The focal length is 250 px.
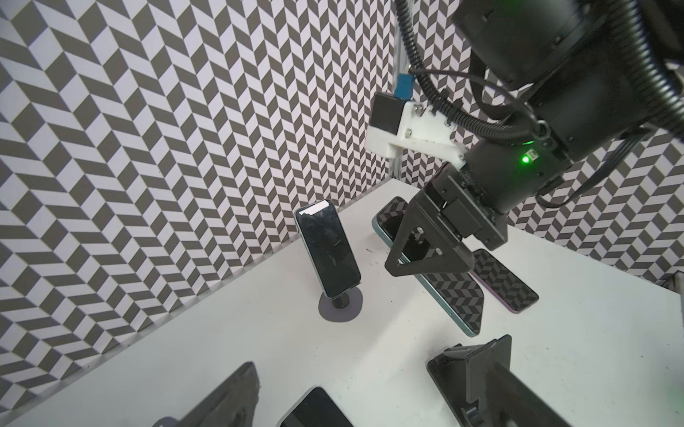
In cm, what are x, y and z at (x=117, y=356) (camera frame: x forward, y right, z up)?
(42.5, -36.2, -21.9)

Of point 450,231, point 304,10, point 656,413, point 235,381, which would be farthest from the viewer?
point 304,10

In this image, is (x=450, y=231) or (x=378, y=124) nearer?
(x=450, y=231)

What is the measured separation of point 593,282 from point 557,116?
516 millimetres

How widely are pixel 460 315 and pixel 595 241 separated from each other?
580 mm

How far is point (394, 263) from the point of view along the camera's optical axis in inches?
8.58

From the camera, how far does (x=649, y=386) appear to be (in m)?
0.29

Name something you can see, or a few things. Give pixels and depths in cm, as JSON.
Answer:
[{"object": "grey round-based phone stand", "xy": [340, 307], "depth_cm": 44.9}, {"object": "dark phone", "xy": [327, 252], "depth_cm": 41.1}]

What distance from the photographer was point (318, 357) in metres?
0.39

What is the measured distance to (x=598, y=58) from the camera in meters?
0.13

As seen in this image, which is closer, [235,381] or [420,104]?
[235,381]

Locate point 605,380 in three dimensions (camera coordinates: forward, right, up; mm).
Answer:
(305, 391, -231)

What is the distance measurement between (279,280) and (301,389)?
0.21 metres

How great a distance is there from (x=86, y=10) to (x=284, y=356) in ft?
1.54

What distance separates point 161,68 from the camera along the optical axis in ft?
1.27

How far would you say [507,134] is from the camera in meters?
0.16

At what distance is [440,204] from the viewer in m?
0.18

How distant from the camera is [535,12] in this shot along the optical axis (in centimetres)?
12.2
